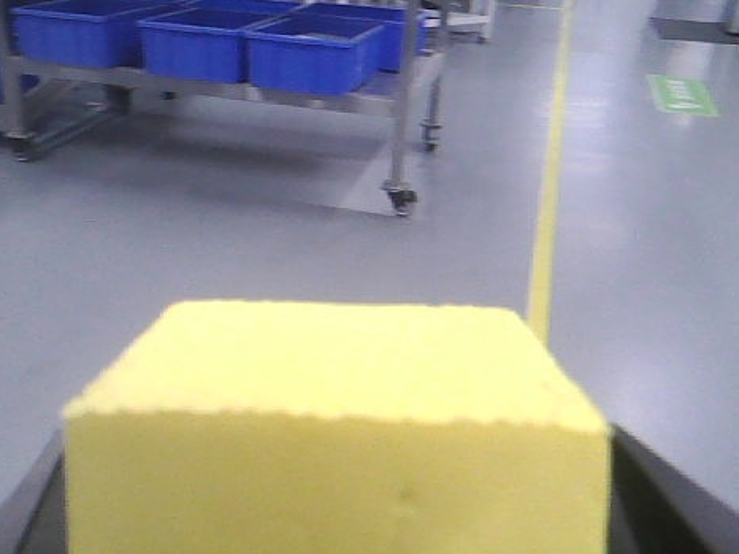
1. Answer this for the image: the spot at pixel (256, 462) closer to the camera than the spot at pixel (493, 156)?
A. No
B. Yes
B.
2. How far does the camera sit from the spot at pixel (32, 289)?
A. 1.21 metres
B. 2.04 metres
B.
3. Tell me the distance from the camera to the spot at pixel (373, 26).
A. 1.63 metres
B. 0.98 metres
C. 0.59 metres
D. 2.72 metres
D.
